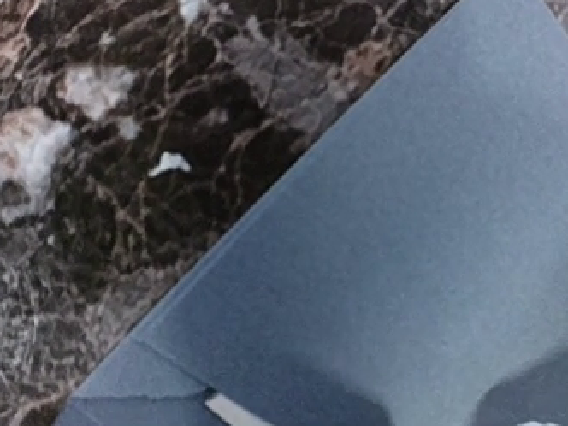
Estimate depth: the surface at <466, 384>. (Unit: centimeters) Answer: 10.3
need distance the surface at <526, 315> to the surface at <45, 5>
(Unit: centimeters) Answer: 10.0
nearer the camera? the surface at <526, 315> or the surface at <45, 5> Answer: surface at <45, 5>
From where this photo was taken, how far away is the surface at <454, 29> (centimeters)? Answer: 9.8
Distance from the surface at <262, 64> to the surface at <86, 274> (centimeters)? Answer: 4.2
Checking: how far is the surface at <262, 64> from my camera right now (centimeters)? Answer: 9.1
